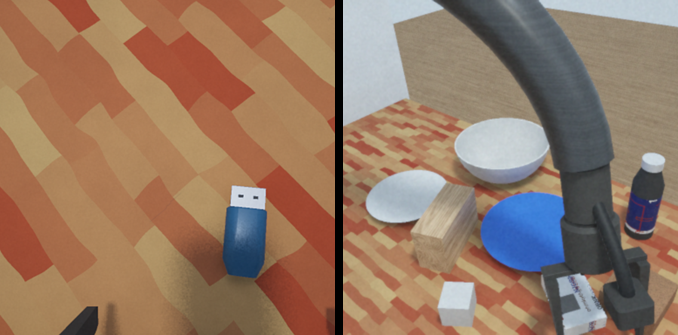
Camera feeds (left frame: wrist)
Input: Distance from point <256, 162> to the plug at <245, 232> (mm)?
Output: 33
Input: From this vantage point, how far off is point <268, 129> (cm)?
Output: 13.8
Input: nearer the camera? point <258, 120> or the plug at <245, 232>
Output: plug at <245, 232>
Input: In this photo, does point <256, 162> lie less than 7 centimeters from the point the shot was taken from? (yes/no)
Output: No.
